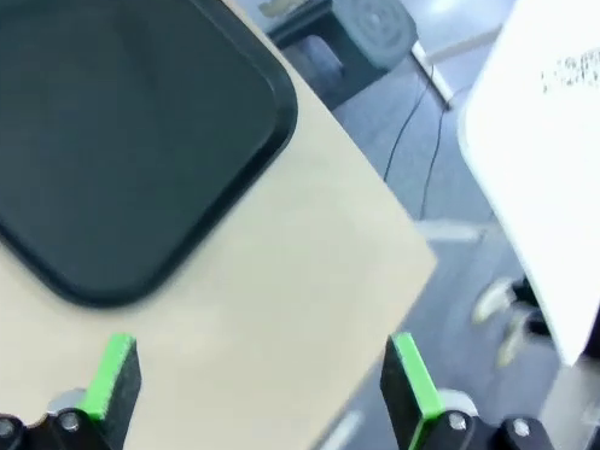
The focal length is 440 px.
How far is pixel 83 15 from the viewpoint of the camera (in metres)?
0.287

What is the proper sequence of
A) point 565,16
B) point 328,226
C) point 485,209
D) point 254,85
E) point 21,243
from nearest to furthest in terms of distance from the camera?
point 21,243
point 254,85
point 328,226
point 565,16
point 485,209

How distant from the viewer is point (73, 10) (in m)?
0.282

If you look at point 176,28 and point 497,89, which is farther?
point 497,89

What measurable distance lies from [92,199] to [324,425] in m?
0.299

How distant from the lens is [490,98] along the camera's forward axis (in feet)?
1.887

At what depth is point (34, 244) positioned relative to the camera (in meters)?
0.268

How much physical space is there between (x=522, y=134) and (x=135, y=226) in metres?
0.582

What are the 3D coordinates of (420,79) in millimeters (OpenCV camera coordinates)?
(509, -604, 1706)

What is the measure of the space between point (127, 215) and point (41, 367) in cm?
13.4

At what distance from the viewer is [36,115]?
27.0 cm

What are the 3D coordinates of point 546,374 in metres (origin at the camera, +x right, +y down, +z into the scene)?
(1.539, 0.929, 2.307)

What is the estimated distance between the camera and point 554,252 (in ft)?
2.202

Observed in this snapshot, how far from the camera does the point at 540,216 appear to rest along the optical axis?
641mm

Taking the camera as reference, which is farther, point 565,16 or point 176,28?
point 565,16

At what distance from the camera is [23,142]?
26.5 cm

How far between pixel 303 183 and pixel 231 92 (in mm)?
104

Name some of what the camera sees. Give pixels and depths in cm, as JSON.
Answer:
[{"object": "grey stool", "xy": [367, 13], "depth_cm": 104.1}, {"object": "white side table", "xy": [563, 134], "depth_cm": 70.6}]
